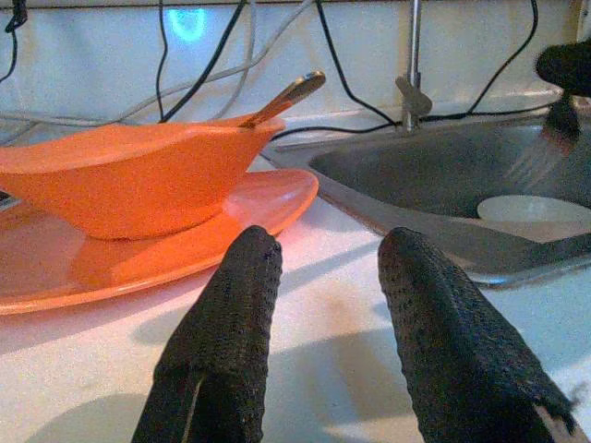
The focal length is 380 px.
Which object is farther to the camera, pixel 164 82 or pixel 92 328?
pixel 164 82

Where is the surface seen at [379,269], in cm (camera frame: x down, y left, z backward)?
(1.3, -2.2, -10.2)

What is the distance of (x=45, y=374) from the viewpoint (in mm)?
124

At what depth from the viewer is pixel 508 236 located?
188 mm

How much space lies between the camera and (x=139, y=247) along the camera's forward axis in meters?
0.208

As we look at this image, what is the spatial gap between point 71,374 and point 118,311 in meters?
0.033

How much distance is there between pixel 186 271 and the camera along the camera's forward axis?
162 mm

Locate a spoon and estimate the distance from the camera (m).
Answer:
[284, 96], 0.173 m

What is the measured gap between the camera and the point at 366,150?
0.529 meters

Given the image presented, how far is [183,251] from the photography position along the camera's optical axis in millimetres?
201

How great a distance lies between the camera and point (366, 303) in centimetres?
15.0

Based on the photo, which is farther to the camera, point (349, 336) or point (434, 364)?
point (349, 336)

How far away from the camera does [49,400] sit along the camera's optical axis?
11.3cm

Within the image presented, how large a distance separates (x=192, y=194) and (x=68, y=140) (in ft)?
0.504

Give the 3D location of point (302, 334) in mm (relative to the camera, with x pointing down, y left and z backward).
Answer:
(40, -1, -135)

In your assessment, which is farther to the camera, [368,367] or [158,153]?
[158,153]

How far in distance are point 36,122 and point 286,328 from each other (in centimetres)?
49.7

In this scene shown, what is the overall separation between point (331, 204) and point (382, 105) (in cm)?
40.7
